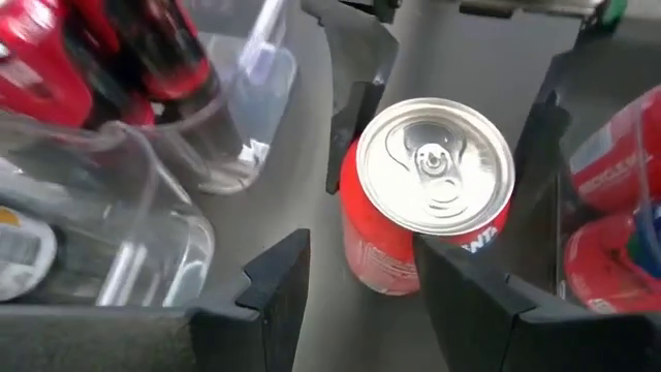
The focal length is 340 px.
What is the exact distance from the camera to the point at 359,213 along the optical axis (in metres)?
0.12

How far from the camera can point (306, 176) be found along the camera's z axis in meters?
0.27

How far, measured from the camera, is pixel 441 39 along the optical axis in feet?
1.06

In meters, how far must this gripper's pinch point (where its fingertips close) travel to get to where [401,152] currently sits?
0.04

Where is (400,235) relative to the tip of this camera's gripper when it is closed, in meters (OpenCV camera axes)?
(0.013, -0.003, 0.008)

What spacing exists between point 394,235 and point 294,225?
142mm

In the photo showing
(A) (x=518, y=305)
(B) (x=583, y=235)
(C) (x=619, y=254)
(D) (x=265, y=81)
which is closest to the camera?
(A) (x=518, y=305)

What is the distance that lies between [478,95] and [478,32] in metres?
0.08

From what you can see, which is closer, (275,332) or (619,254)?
(275,332)

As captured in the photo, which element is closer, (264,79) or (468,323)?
(468,323)

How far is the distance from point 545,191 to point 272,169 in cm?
21.5

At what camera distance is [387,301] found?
8.97 inches

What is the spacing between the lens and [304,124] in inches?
11.30

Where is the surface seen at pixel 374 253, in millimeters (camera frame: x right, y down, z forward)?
(16, 25, 132)

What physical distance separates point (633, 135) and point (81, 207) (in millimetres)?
368

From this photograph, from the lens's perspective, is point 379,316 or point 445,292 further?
point 379,316

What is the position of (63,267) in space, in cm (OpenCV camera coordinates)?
(-19.5, 5.6, 23.9)

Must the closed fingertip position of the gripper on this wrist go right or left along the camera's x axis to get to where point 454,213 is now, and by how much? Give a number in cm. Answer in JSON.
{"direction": "right", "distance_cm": 3.2}

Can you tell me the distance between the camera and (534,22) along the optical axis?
33.1 cm

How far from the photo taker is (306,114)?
0.29m

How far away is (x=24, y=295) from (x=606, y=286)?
365mm

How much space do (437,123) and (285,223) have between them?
15.4 cm

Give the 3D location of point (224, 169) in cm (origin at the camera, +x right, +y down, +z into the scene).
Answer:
(-8.7, -1.5, 26.7)

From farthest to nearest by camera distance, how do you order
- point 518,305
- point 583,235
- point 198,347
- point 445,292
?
point 583,235, point 445,292, point 518,305, point 198,347

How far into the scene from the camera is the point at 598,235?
0.19 metres

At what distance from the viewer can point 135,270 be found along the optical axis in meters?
0.24

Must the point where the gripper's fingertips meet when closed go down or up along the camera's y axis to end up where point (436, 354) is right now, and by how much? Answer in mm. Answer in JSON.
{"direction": "down", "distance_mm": 88}
